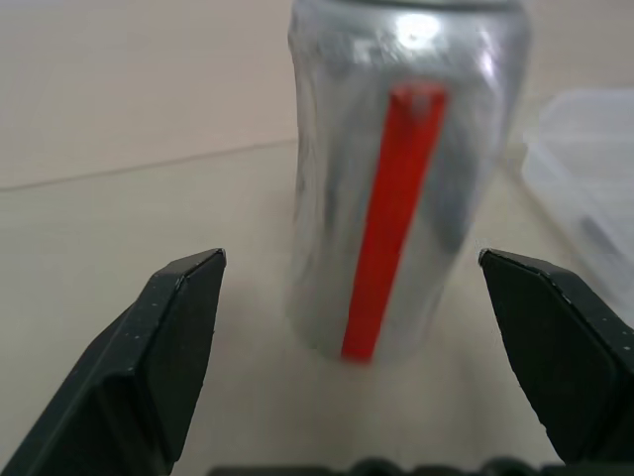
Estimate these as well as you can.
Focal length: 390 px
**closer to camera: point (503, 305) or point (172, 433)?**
Point (172, 433).

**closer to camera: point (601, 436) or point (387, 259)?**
Point (601, 436).

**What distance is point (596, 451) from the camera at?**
Approximately 0.064 m.

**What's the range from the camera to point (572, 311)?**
Approximately 0.068 m.

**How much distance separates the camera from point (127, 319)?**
Approximately 0.065 m.

